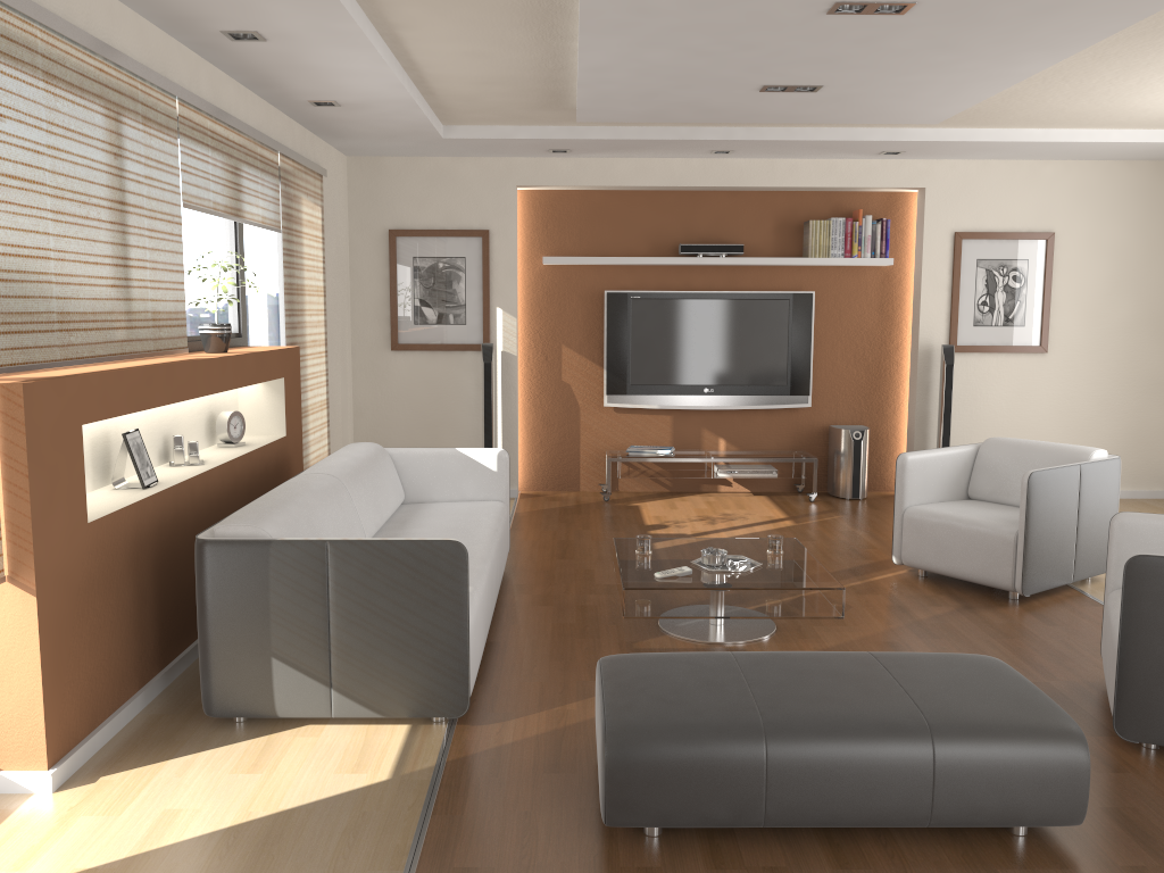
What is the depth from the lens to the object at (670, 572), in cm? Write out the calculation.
Edges: (653, 576), (692, 569)
Physical span across the view ≈ 16.6 cm
Span in the image = √((692 − 653)² + (576 − 569)²) = 40 px
Focal length ≈ 1010 px
Depth = focal length × physical span ÷ span in the image = 1010 × 16.6 ÷ 40 = 419.1 cm
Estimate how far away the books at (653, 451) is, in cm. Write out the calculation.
Edges: (626, 450), (674, 451)
Physical span across the view ≈ 36.0 cm
Span in the image = √((674 − 626)² + (451 − 450)²) = 48 px
Depth = focal length × physical span ÷ span in the image = 1010 × 36.0 ÷ 48 = 757.5 cm
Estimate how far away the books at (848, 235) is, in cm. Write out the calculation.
Edges: (848, 217), (846, 257)
Physical span across the view ≈ 30.3 cm
Span in the image = √((848 − 846)² + (257 − 217)²) = 40 px
Depth = focal length × physical span ÷ span in the image = 1010 × 30.3 ÷ 40 = 765.1 cm
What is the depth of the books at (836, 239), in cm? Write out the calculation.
Edges: (838, 217), (837, 257)
Physical span across the view ≈ 30.5 cm
Span in the image = √((838 − 837)² + (257 − 217)²) = 40 px
Depth = focal length × physical span ÷ span in the image = 1010 × 30.5 ÷ 40 = 770.1 cm
